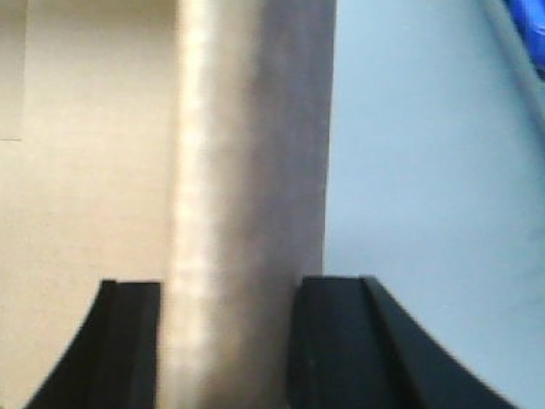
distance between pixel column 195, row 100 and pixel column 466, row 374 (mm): 46
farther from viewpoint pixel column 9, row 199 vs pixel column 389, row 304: pixel column 9, row 199
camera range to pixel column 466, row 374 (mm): 87
